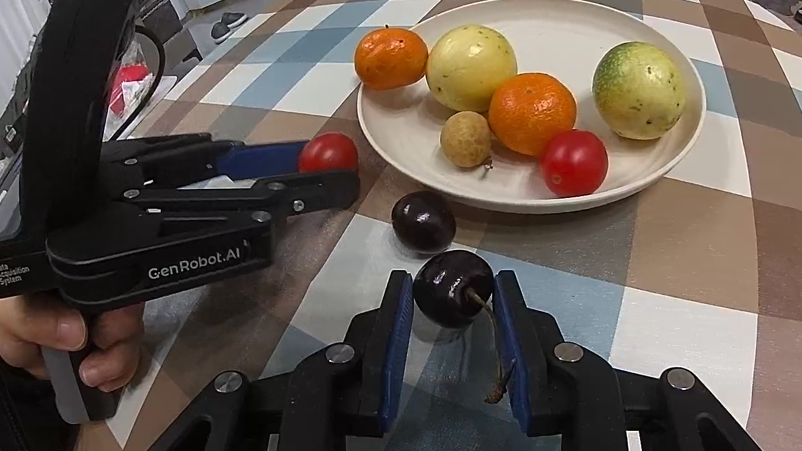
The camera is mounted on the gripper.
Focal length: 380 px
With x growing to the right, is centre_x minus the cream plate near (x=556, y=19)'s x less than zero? Yes.
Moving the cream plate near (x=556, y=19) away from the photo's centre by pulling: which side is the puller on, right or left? Right.
